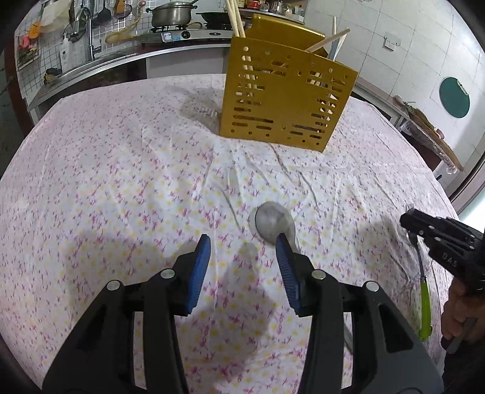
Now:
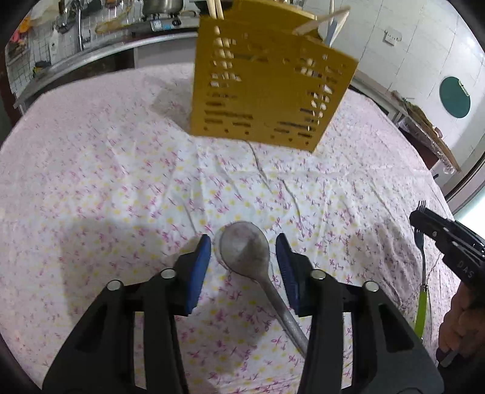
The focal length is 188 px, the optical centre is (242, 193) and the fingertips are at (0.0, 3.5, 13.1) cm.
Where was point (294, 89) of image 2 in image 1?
[306, 97]
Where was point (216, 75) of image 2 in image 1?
[242, 86]
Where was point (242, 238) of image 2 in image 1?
[272, 216]
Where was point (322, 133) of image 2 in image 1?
[329, 136]
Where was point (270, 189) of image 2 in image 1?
[291, 179]
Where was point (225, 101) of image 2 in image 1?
[250, 108]
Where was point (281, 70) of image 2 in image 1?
[295, 81]
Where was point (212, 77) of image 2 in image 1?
[239, 87]
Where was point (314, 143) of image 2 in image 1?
[323, 144]
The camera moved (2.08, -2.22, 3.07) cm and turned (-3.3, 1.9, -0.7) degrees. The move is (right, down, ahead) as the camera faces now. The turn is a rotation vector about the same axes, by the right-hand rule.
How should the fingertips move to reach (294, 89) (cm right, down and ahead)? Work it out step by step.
Match in image 1: (306, 97)
Lens distortion: too large to triangulate
Depth by eye ≈ 15.4 cm
Right of the camera ≈ 5.0 cm
Down from the camera ≈ -9.9 cm
From the fingertips = (right, down, depth) − fingertips = (5.0, -9.9, 15.4) − (0.0, 3.5, 13.1) = (5.0, -13.4, 2.3) cm
Between the fingers? no
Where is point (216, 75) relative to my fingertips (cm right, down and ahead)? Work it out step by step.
Match in image 1: (242, 86)
Lens distortion: too large to triangulate
Depth by eye ≈ 14.1 cm
Right of the camera ≈ -2.3 cm
Down from the camera ≈ -10.4 cm
From the fingertips = (right, down, depth) − fingertips = (-2.3, -10.4, 14.1) − (0.0, 3.5, 13.1) = (-2.3, -13.9, 1.0) cm
Between the fingers? no
